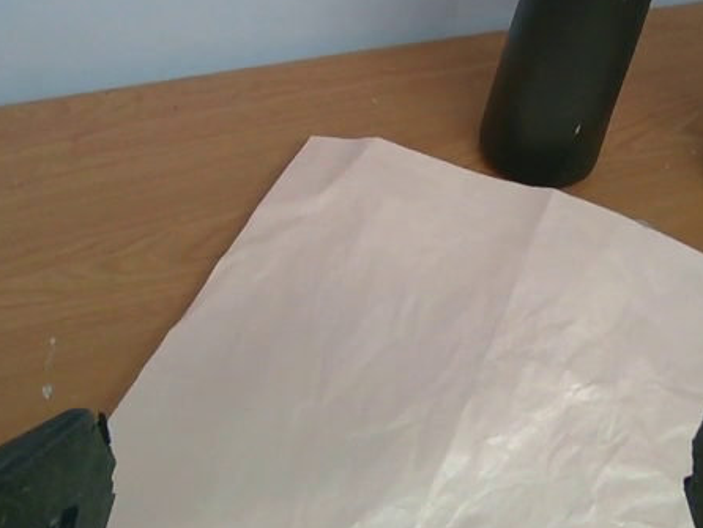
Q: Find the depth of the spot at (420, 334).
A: Depth: 39.4 centimetres.
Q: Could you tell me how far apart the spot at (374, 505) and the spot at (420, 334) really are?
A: Just about 10.6 centimetres.
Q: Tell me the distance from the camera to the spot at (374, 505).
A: Estimated at 33.7 centimetres.
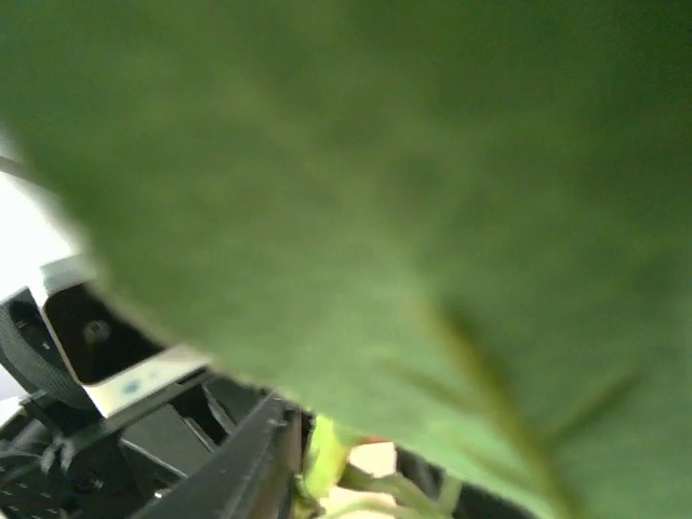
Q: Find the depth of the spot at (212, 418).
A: Depth: 16.9 centimetres.
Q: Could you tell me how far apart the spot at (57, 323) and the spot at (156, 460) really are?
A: Just about 5.5 centimetres.
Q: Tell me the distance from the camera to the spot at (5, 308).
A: Estimated at 19.8 centimetres.
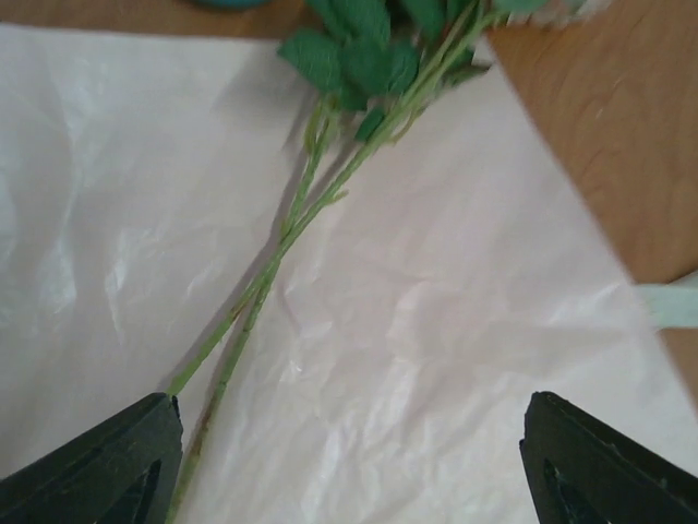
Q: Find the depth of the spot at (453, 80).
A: Depth: 26.7 centimetres.
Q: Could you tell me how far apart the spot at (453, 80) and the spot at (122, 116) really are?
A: Just about 19.6 centimetres.
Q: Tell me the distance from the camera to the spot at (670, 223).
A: Estimated at 26.5 centimetres.
